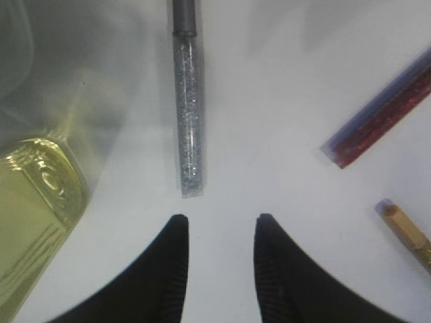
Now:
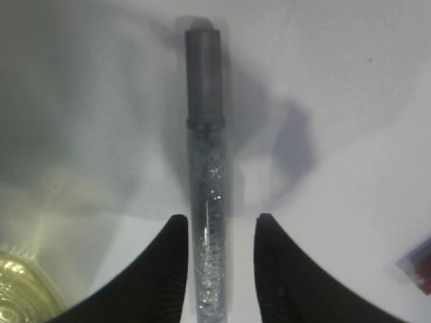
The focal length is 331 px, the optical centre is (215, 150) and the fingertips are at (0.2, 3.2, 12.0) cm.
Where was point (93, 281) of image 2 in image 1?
[105, 164]
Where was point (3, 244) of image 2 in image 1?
[43, 128]
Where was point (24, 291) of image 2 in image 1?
[59, 165]
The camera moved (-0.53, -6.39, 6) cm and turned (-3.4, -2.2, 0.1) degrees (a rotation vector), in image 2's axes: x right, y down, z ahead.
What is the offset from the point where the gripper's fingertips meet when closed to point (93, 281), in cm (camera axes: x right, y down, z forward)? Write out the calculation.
Same point in image 1: (105, 164)
Lens distortion: small
With the camera's turn undone = (105, 164) rotated by (3.4, 2.2, -0.1) degrees = (119, 144)
Parallax in y = 144 - 281 = -137 px
Pixels from centre = 144 - 150 = -6 px
Depth = (focal length * move down - pixels from centre * move ahead) / parallax = (331 * (-6.39) - (-6) * 6) / (-137) = (-2115.09 - (-36)) / (-137) = -2079.09 / (-137) = 15.2 cm
Right of the camera = (x - centre x) * depth / focal length = (93 - 215) * 15.2 / 331 = -5.6 cm
Down from the camera = (y - centre y) * depth / focal length = (281 - 150) * 15.2 / 331 = 6.0 cm
From the fingertips = (right, down, depth) - fingertips = (-5.6, 6.0, 15.2) - (0.2, 3.2, 12.0) = (-5.8, 2.8, 3.2) cm
Between the fingers? no
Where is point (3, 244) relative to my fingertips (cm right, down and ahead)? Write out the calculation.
Same point in image 1: (43, 128)
Lens distortion: small
With the camera's turn undone = (43, 128) rotated by (3.4, 2.2, -0.1) degrees = (58, 109)
Parallax in y = 109 - 244 = -135 px
Pixels from centre = 109 - 150 = -41 px
Depth = (focal length * move down - pixels from centre * move ahead) / parallax = (331 * (-6.39) - (-41) * 6) / (-135) = (-2115.09 - (-246)) / (-135) = -1869.09 / (-135) = 13.8 cm
Right of the camera = (x - centre x) * depth / focal length = (3 - 215) * 13.8 / 331 = -8.8 cm
Down from the camera = (y - centre y) * depth / focal length = (244 - 150) * 13.8 / 331 = 3.9 cm
From the fingertips = (right, down, depth) - fingertips = (-8.8, 3.9, 13.8) - (0.2, 3.2, 12.0) = (-9.0, 0.7, 1.8) cm
Between the fingers? no
